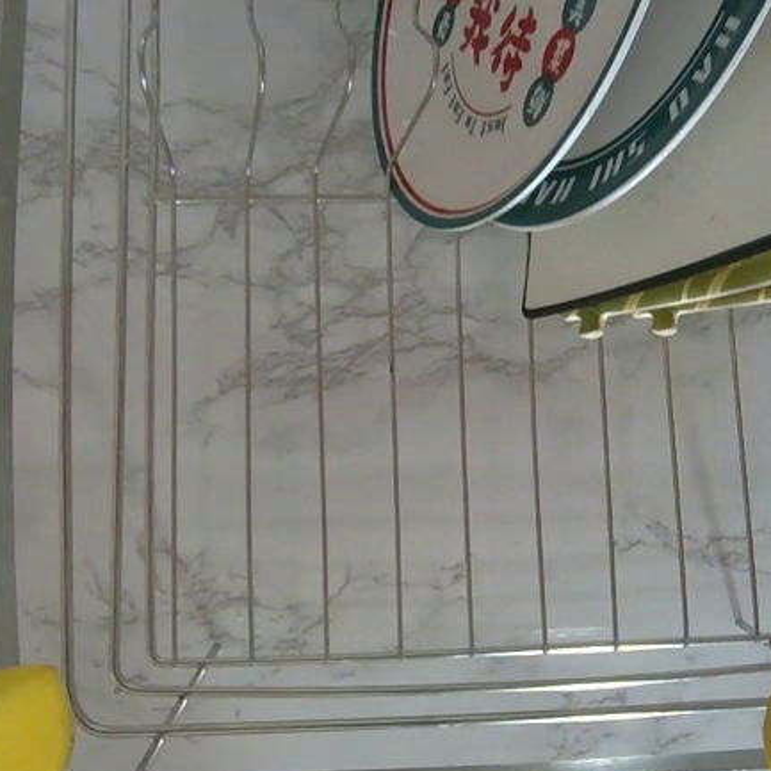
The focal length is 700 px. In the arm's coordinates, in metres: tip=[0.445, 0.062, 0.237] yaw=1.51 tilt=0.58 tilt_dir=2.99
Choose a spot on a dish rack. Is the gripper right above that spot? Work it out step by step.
Dish rack: at (483, 547)
Where the gripper would land: (390, 587)
Offset right in the image ≈ 0.041 m
Offset up in the image ≈ 0.018 m
Image right, in the arm's axes = (cos(yaw), sin(yaw)) = (cos(1.51), sin(1.51)) = (0.061, 0.998)
Image up, in the arm's axes = (-sin(yaw), cos(yaw)) = (-0.998, 0.061)
Move = offset right * image right + offset up * image up = 0.041 * (0.061, 0.998) + 0.018 * (-0.998, 0.061) = (-0.015, 0.042) m
New position = tip + move = (0.445, 0.062) + (-0.015, 0.042) = (0.430, 0.104) m
Distance to move = sqrt((-0.015)^2 + 0.042^2) = 0.045 m
Lined up (within 0.02 m)? 0.045 >= 0.02, so no
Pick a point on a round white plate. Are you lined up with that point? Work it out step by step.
Round white plate: at (524, 72)
Where the gripper would land: (390, 587)
Offset right in the image ≈ 0.043 m
Offset up in the image ≈ 0.182 m
Image right, in the arm's axes = (cos(yaw), sin(yaw)) = (cos(1.51), sin(1.51)) = (0.061, 0.998)
Image up, in the arm's axes = (-sin(yaw), cos(yaw)) = (-0.998, 0.061)
Move = offset right * image right + offset up * image up = 0.043 * (0.061, 0.998) + 0.182 * (-0.998, 0.061) = (-0.179, 0.054) m
New position = tip + move = (0.445, 0.062) + (-0.179, 0.054) = (0.266, 0.116) m
Distance to move = sqrt((-0.179)^2 + 0.054^2) = 0.187 m
Lined up (within 0.02 m)? 0.187 >= 0.02, so no
